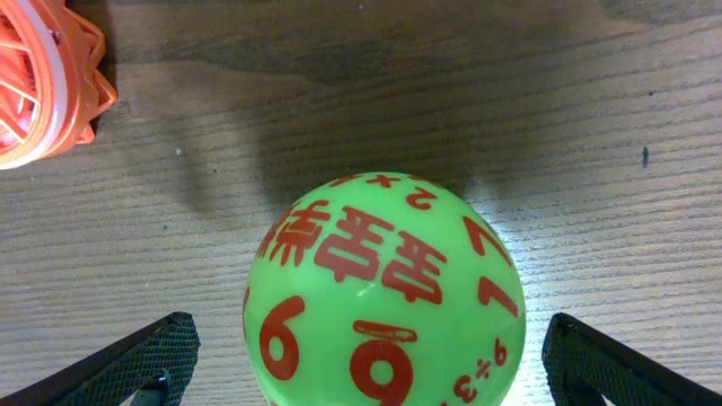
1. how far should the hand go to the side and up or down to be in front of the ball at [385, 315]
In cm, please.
right by 0.5 cm and up by 2.9 cm
